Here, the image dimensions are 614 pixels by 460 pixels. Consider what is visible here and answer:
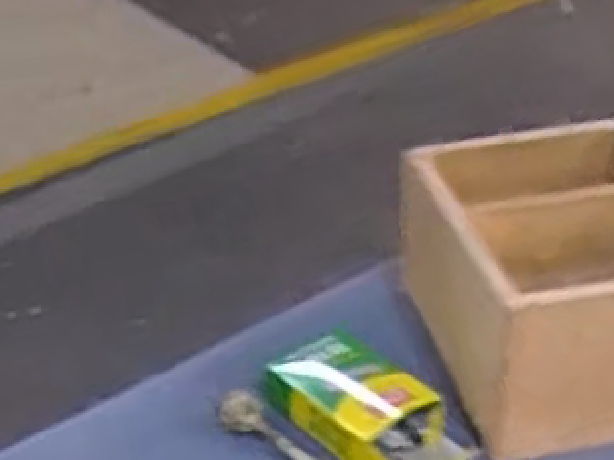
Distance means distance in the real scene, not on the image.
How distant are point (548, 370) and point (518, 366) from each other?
2.2 centimetres

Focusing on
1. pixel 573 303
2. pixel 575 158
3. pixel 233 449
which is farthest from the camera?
pixel 575 158

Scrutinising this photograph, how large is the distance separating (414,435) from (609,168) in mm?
282

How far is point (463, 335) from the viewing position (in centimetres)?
83.6

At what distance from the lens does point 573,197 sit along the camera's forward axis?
89.1 centimetres

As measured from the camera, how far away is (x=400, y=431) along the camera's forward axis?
0.824 m

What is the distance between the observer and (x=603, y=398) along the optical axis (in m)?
0.810

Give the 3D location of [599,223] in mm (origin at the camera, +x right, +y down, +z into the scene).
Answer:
(217, -5, 888)

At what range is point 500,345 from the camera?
31.08 inches

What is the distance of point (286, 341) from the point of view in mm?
929

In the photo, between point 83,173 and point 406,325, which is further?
point 83,173

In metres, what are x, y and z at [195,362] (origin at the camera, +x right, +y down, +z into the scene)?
(-0.085, 0.101, 0.921)

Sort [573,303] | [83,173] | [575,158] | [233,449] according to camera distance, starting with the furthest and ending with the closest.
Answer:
[83,173] > [575,158] > [233,449] > [573,303]

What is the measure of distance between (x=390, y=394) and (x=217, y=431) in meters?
0.128

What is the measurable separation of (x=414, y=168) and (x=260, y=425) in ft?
0.751

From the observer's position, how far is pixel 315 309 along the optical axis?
38.14 inches

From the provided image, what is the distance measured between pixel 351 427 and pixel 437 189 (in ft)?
0.623

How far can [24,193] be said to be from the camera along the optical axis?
103.41 inches

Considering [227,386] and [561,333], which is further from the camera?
[227,386]

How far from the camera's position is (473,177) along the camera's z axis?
947 millimetres

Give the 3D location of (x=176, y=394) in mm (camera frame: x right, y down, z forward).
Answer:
(-96, 120, 883)

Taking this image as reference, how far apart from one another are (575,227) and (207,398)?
29.8 centimetres

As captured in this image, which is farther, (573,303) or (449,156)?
(449,156)
